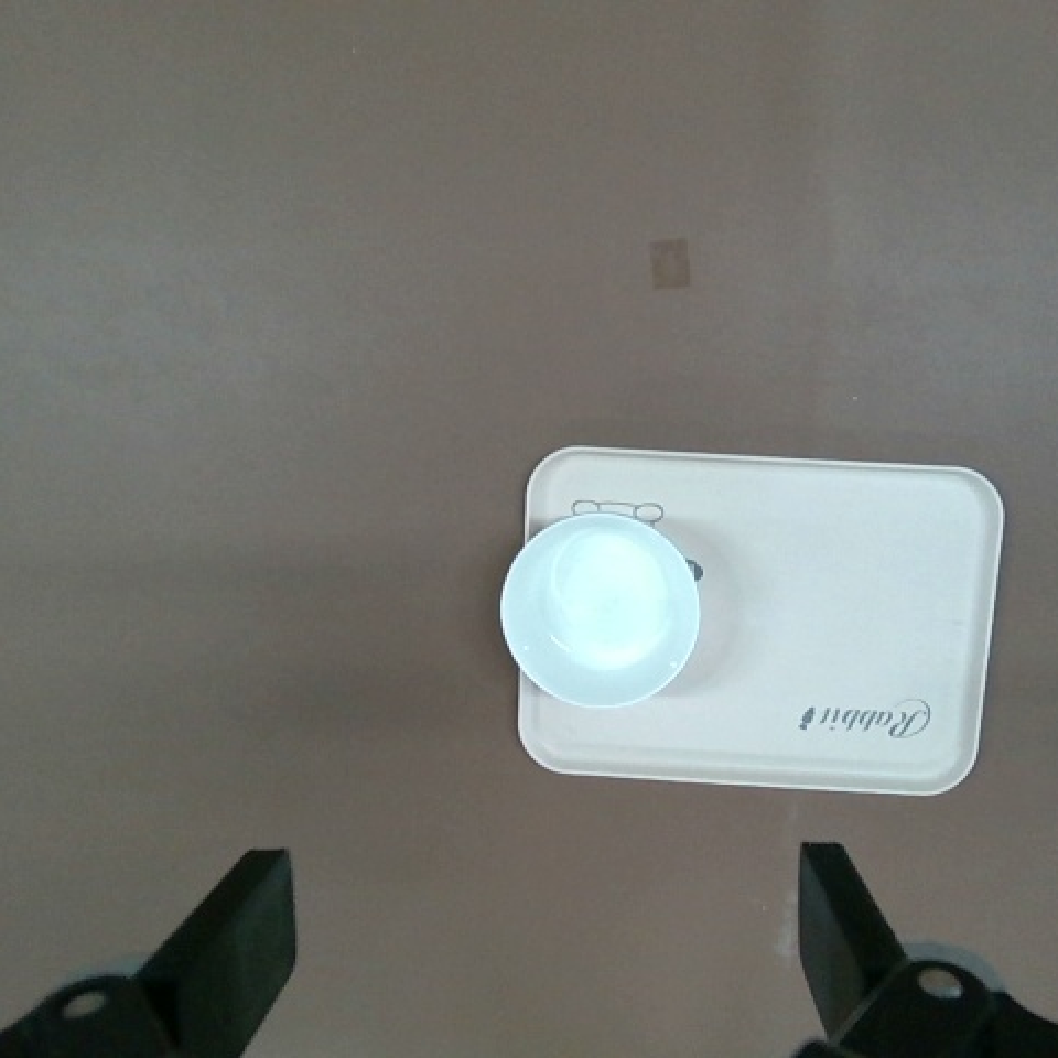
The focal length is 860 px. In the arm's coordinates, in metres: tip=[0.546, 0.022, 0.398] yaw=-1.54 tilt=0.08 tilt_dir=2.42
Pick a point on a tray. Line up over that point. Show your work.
Tray: pixel (862, 596)
Spot straight below the gripper: (622, 548)
Offset right in the picture ~ 0.156 m
Offset up in the picture ~ -0.037 m
Picture right, in the arm's axes = (cos(yaw), sin(yaw)) = (cos(-1.54), sin(-1.54)) = (0.031, -1.000)
Picture up, in the arm's axes = (-sin(yaw), cos(yaw)) = (1.000, 0.031)
Move = offset right * picture right + offset up * picture up = 0.156 * (0.031, -1.000) + (-0.037) * (1.000, 0.031) = (-0.032, -0.157) m
Goal = tip + move = (0.546, 0.022) + (-0.032, -0.157) = (0.514, -0.135) m
Length of the move = sqrt((-0.032)**2 + (-0.157)**2) = 0.160 m
Lined up to begin with (within 0.02 m)? 0.160 >= 0.02, so no
